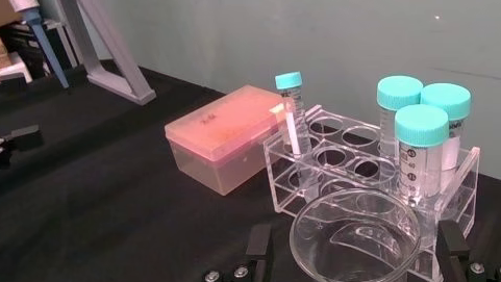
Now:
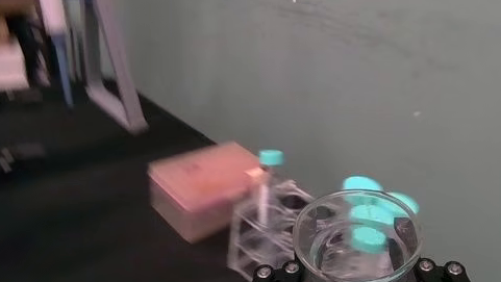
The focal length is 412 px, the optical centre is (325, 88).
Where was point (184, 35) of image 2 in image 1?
[175, 3]
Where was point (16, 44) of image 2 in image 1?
[17, 58]
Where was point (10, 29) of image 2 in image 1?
[5, 43]
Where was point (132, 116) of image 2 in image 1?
[137, 87]
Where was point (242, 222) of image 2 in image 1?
[277, 160]
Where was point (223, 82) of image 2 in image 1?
[227, 41]
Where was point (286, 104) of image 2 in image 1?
[297, 45]
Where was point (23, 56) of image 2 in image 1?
[25, 67]
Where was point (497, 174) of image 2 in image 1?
out of view
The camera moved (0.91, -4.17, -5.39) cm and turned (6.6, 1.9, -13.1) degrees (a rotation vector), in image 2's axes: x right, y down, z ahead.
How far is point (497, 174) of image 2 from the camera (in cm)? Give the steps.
Same point in image 1: out of view, so can't triangulate
Depth by eye ≈ 65.2 cm
